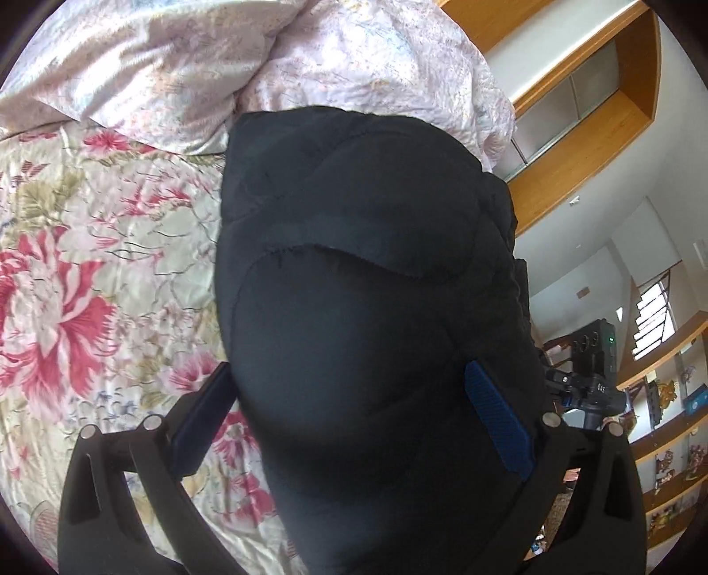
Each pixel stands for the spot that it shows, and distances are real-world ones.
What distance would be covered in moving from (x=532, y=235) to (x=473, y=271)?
179.1 centimetres

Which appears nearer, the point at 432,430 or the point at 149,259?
the point at 432,430

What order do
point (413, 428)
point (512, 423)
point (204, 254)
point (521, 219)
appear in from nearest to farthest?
1. point (512, 423)
2. point (413, 428)
3. point (204, 254)
4. point (521, 219)

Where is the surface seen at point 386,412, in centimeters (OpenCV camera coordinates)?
(1.2, 4.5, 9.1)

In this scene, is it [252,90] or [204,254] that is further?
[252,90]

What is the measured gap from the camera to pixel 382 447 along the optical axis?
8.6 cm

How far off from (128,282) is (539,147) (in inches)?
69.53

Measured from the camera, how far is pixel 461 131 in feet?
1.111

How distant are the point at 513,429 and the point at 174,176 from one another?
0.884ft

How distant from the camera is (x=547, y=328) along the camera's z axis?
3579mm

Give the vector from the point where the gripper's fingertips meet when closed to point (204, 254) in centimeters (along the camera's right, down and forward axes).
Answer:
(-10.3, -6.0, 3.8)

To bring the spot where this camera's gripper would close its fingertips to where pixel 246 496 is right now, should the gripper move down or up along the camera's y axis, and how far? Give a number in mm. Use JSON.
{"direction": "down", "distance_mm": 77}

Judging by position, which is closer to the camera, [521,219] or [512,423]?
[512,423]

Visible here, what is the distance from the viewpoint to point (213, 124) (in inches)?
7.79

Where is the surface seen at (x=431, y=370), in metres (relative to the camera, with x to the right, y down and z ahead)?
(0.030, 0.031, 0.099)

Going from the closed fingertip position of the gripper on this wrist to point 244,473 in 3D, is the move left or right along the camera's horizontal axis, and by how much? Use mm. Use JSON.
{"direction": "left", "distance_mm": 59}

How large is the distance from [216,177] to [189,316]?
0.138m

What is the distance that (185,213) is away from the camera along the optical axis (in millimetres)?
172

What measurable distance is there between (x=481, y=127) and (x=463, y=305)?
0.465 m

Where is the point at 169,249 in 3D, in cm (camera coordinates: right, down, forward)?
(-12.3, -2.7, 15.2)

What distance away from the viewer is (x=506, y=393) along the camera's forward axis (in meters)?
0.078

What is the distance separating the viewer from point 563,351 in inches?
119.53

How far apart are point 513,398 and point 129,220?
23.4cm

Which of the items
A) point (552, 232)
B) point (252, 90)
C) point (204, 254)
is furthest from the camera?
point (552, 232)

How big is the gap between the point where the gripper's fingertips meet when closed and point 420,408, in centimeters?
4.6

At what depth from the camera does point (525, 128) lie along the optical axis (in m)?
0.971

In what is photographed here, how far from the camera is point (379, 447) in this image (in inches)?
3.39
